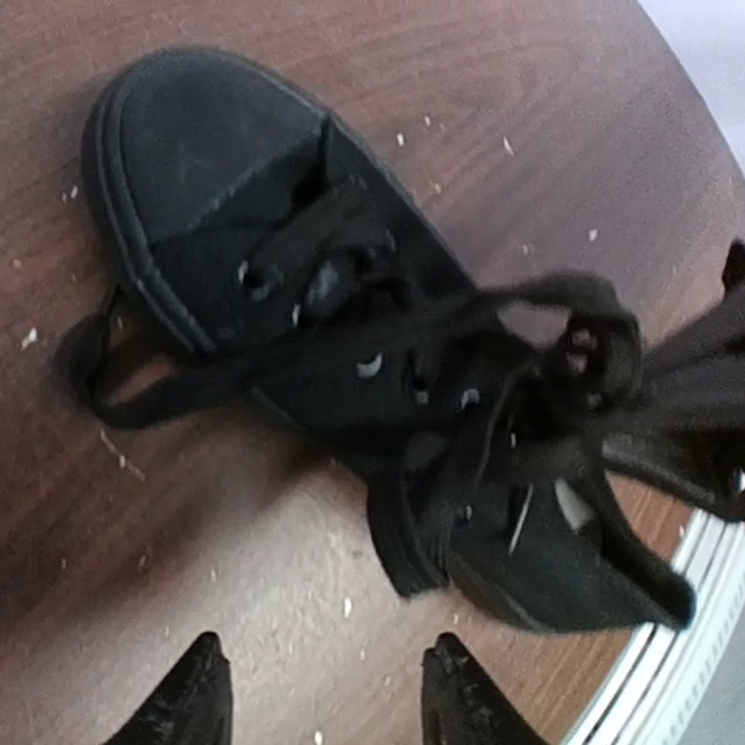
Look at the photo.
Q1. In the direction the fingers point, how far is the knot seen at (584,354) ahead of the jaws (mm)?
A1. 46 millimeters

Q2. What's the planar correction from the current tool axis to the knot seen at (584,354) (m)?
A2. 0.062 meters to the right, then 0.047 meters up

